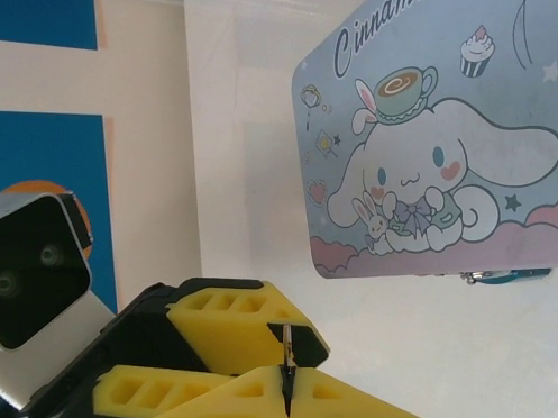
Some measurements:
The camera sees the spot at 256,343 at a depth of 15.4 cm.
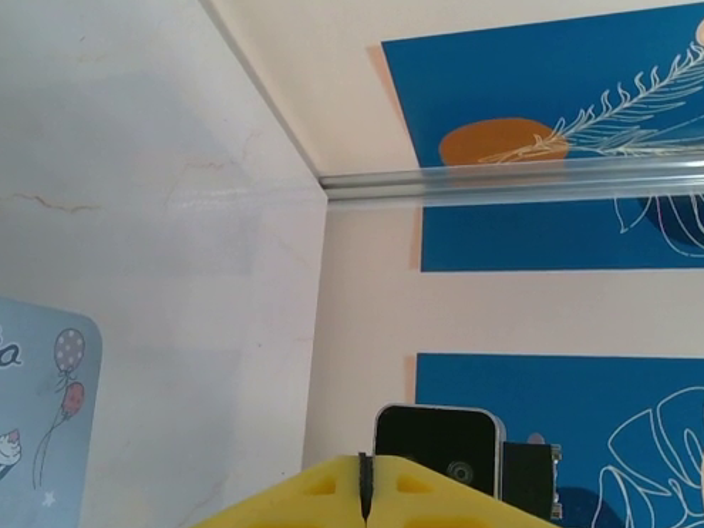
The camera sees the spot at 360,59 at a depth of 57.6 cm.
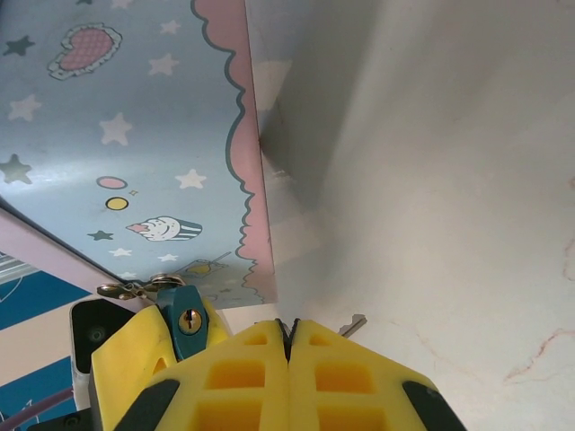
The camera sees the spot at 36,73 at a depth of 8.1 cm.
